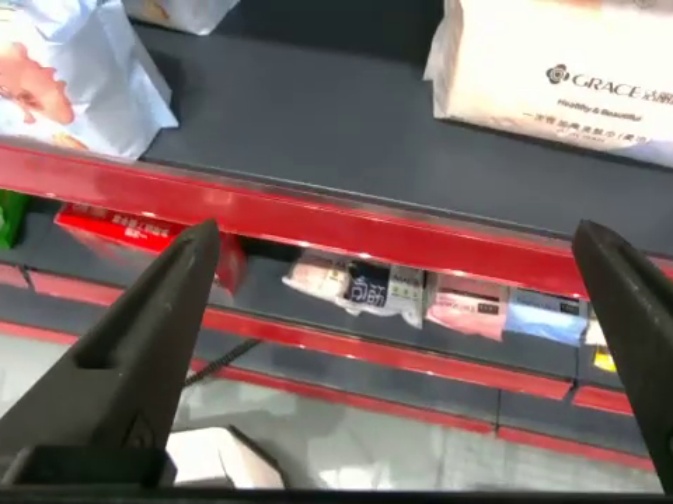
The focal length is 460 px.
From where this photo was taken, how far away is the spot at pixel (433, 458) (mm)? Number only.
1141
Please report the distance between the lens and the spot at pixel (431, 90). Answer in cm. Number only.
35.6
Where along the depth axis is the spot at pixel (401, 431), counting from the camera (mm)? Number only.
1165
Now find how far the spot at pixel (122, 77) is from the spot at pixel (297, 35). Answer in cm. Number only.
15.0
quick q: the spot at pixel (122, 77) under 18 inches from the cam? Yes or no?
Yes.
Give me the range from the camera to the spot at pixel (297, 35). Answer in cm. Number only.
38.0
